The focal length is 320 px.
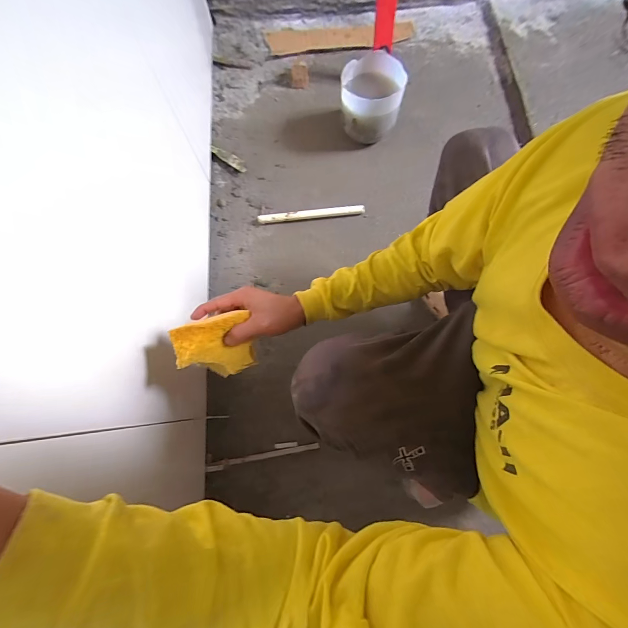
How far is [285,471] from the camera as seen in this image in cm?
67.3

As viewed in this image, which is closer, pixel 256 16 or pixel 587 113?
pixel 587 113

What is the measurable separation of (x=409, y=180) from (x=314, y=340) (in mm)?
492

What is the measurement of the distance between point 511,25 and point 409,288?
3.626ft

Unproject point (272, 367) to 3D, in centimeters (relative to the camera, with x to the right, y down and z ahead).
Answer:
(-9.5, 12.3, 73.8)

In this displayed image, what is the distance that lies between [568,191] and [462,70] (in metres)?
1.027

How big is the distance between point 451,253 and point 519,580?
0.320m

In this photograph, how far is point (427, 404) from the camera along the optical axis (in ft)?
1.238

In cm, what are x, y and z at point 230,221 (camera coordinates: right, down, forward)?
(-21.9, -24.4, 84.1)

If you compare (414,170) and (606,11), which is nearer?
(414,170)

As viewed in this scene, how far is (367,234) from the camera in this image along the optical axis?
2.747 feet

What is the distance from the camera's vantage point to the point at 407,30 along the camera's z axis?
1.022 metres

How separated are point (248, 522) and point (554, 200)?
0.339 m

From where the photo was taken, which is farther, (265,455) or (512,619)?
(265,455)

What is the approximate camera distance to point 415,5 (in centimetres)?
103.0

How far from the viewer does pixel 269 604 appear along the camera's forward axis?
0.664ft

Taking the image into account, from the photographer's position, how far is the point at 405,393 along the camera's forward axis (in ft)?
1.205

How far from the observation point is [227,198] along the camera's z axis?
854mm

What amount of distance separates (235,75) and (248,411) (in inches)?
37.52

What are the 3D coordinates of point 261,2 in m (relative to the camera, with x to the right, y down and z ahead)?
(-0.155, -0.916, 0.941)

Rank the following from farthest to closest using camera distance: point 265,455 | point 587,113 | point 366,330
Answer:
point 366,330, point 265,455, point 587,113

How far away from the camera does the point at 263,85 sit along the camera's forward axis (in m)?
0.946

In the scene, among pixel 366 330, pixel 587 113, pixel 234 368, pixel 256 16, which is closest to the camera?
pixel 587 113
